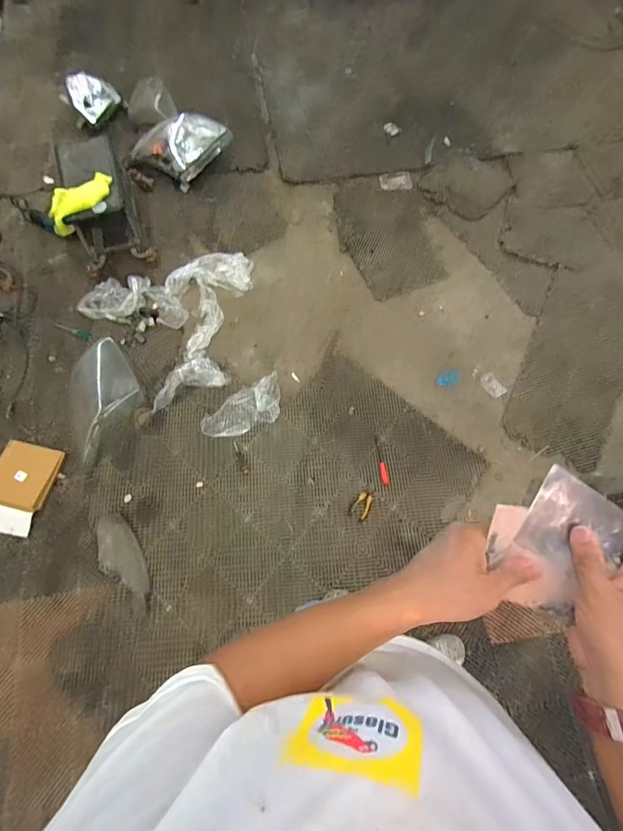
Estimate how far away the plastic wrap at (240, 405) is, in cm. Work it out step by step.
Endpoints: (202, 433), (279, 391)
Physical span: about 37.6 cm
Span in pixels = sqrt((279 - 202)^2 + (433 - 391)^2) = 88 px
Focal length: about 390 px
Distance = focal length * physical span / span in pixels = 390 * 37.6 / 88 = 166.6 cm
